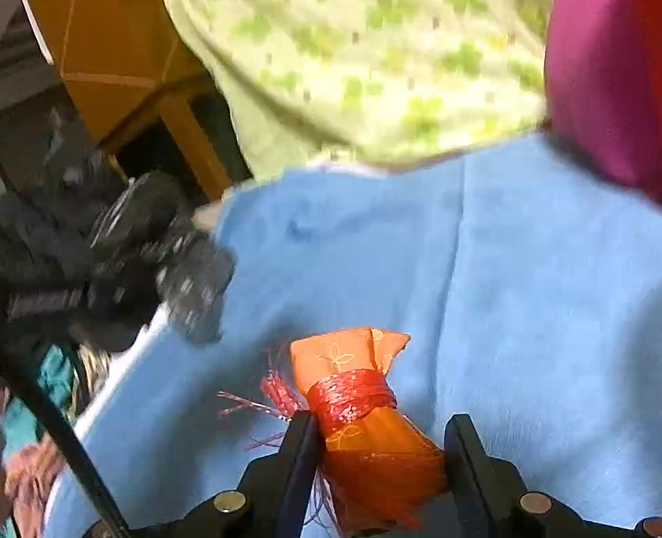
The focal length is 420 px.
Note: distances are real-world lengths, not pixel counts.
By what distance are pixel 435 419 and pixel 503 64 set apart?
802 millimetres

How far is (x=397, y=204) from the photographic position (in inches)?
24.52

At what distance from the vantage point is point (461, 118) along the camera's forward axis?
2.626 feet

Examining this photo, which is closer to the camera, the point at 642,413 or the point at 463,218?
the point at 642,413

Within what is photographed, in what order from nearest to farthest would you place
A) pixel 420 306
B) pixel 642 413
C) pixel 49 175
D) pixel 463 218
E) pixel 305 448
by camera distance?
pixel 305 448, pixel 642 413, pixel 420 306, pixel 463 218, pixel 49 175

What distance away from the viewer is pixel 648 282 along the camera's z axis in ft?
0.831

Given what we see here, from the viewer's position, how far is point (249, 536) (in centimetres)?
7.0

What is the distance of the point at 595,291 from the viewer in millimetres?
277

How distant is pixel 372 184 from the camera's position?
0.744 metres

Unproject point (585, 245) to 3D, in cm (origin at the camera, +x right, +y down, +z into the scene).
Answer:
(22.7, -2.6, 32.7)

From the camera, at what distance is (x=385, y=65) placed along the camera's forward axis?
0.916 metres

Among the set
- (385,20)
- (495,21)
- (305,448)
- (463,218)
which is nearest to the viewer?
(305,448)

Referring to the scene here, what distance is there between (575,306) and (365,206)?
0.442 metres

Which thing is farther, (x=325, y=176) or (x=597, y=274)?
(x=325, y=176)

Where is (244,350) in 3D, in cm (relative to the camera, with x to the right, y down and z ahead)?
(-10.2, 9.4, 47.8)

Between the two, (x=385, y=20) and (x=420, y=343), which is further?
(x=385, y=20)

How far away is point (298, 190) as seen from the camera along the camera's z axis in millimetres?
776

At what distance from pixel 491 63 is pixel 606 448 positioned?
83.9cm

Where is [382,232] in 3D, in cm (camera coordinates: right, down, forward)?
(6.8, -4.9, 56.2)

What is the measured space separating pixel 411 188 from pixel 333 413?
0.582 meters

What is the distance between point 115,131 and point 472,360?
123.2 centimetres

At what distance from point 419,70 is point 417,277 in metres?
0.669

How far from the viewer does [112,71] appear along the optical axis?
3.352ft
